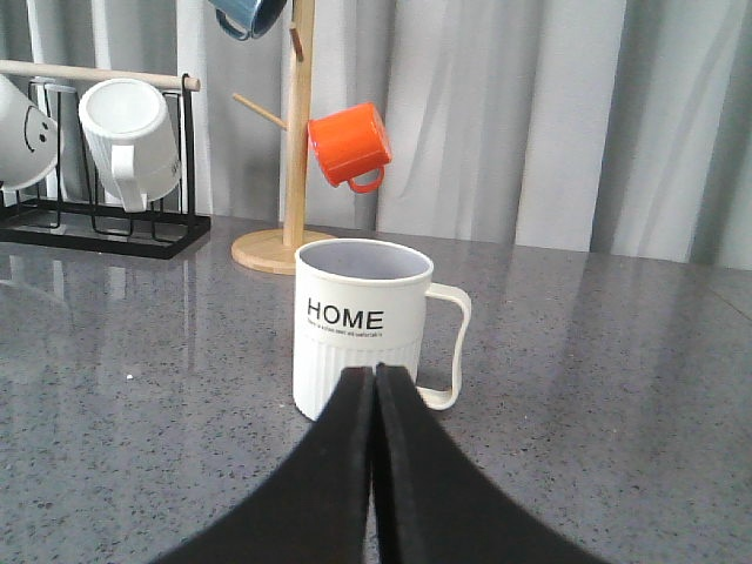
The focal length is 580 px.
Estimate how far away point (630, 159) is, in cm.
73.1
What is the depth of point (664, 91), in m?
0.688
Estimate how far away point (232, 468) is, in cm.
30.4
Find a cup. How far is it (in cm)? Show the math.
Position in the image: (123, 114)
Edges: (93, 156), (172, 129)
Apparent span = √((172 − 93)² + (156 − 129)²) = 83 px
Physical span ≈ 7.6 cm
Distance = focal length × physical span / apparent span = 580 × 7.6 / 83 = 53.1 cm
